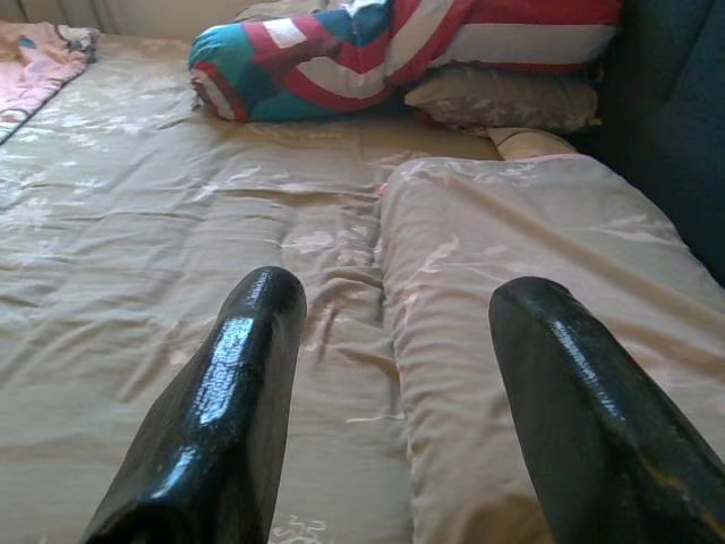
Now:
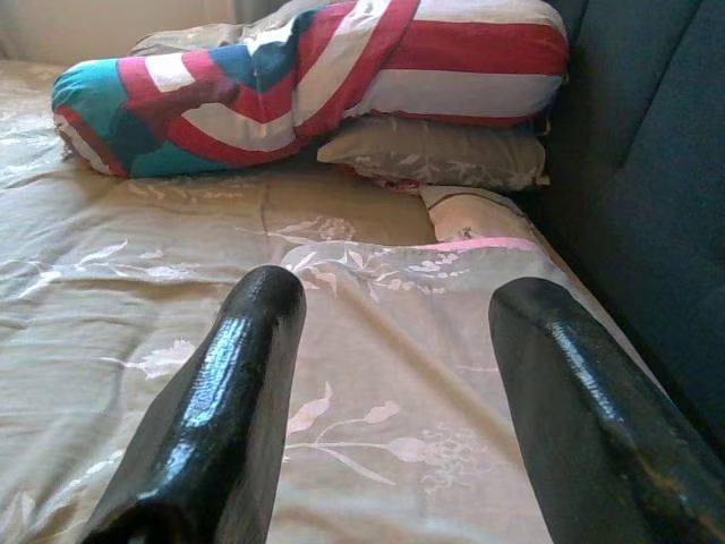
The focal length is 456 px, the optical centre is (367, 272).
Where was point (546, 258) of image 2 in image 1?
[605, 167]
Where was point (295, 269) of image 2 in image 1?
[411, 172]
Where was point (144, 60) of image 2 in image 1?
[262, 24]
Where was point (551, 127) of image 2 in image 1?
[603, 74]
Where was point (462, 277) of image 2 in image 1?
[540, 177]
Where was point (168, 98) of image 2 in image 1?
[285, 53]
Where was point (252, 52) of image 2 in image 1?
[352, 14]
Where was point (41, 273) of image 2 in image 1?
[203, 186]
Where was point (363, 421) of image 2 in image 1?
[483, 253]
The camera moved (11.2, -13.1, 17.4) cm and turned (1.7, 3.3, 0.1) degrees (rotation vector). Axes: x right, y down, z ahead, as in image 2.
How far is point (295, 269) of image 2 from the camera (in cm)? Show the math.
In image 1: (411, 172)
Lens distortion: small
Corrected for the turn = (411, 172) rotated by (-1.7, -3.3, -0.1) degrees = (384, 186)
Parallax in x = 384 - 295 = 89 px
Pixels from centre = 384 - 367 = 17 px
Depth = (focal length * move right - pixels from centre * move ahead) / parallax = (456 * 11.2 - 17 * 17.4) / 89 = (5107.2 - 295.8) / 89 = 4811.4 / 89 = 54.1 cm
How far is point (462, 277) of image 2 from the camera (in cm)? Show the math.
In image 1: (540, 177)
Lens distortion: small
Corrected for the turn = (540, 177) rotated by (-1.7, -3.3, -0.1) degrees = (510, 192)
Parallax in y = 192 - 277 = -85 px
Pixels from centre = 192 - 272 = -80 px
Depth = (focal length * move down - pixels from centre * move ahead) / parallax = (456 * (-13.1) - (-80) * 17.4) / (-85) = (-5973.6 - (-1392)) / (-85) = -4581.6 / (-85) = 53.9 cm
